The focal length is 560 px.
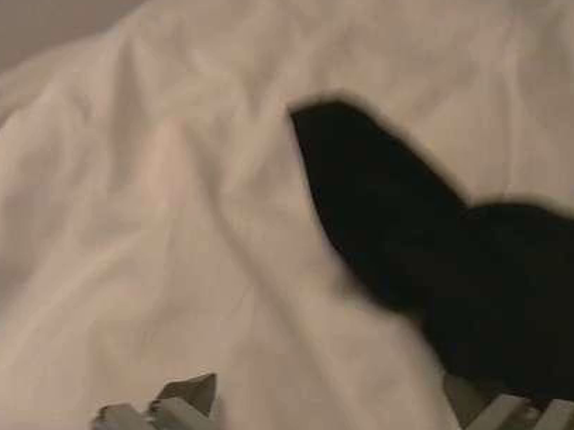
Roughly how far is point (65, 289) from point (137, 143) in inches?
5.10

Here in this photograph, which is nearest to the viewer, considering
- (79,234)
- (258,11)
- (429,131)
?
(79,234)

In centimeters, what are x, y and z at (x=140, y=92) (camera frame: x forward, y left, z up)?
(42.9, 11.0, 9.1)

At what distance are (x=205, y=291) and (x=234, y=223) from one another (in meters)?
0.057

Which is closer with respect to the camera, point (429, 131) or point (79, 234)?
point (79, 234)

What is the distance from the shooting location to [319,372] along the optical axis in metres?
0.248

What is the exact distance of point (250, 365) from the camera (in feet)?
0.809

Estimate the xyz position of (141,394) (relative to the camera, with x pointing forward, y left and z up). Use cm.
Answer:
(21.9, 5.8, -7.2)

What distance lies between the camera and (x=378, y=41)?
23.84 inches

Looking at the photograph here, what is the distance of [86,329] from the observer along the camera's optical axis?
247mm

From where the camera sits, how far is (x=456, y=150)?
17.16 inches

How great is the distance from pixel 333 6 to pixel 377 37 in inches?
3.43

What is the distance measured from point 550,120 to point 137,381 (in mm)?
442

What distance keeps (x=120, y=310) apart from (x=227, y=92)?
239mm

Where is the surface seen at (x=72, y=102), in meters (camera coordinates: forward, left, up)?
(0.388, 0.145, 0.076)

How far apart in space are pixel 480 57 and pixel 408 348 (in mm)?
453

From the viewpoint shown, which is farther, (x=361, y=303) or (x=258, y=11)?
(x=258, y=11)

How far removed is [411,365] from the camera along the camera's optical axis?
10.31 inches

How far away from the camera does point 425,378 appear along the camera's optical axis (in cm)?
25.8

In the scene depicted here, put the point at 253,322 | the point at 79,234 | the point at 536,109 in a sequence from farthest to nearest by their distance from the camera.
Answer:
the point at 536,109 > the point at 79,234 > the point at 253,322

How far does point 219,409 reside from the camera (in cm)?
22.6

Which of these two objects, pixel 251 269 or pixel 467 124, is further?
pixel 467 124

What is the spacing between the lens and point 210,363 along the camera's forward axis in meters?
0.243
